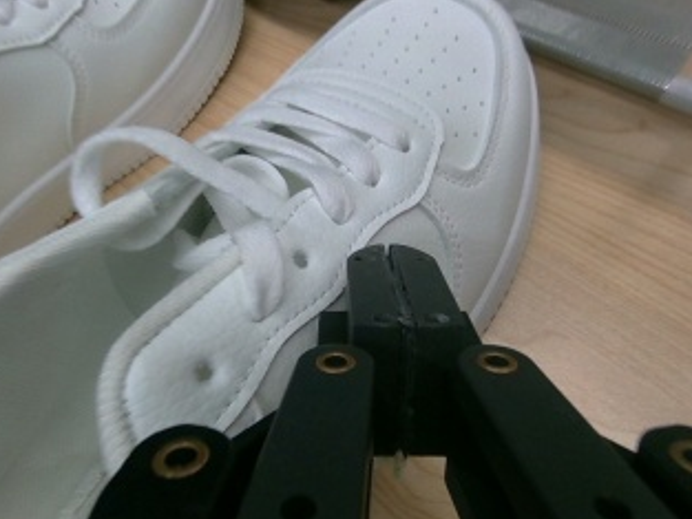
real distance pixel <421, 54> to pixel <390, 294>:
10.9cm
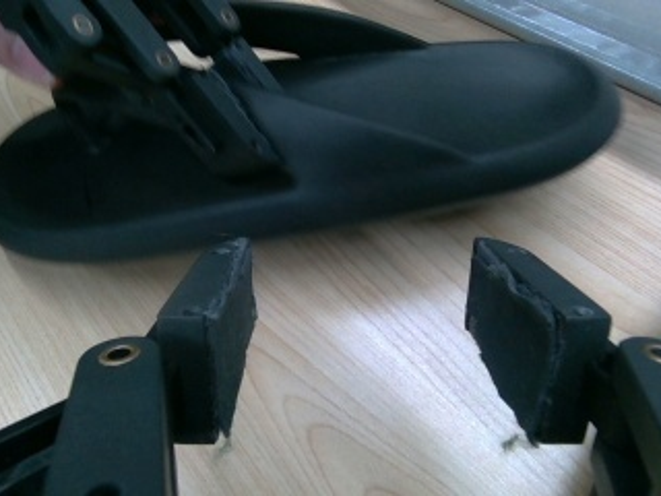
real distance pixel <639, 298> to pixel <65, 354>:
24.5cm
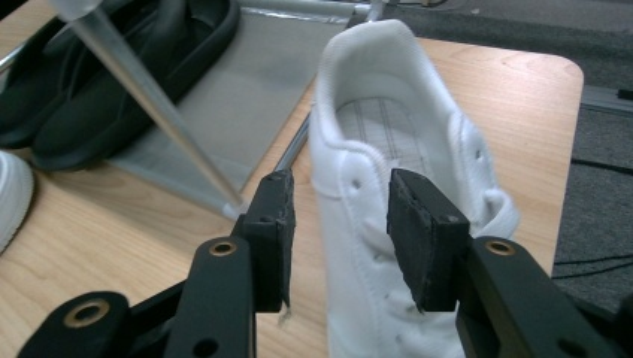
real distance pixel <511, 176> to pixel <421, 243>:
18.8cm
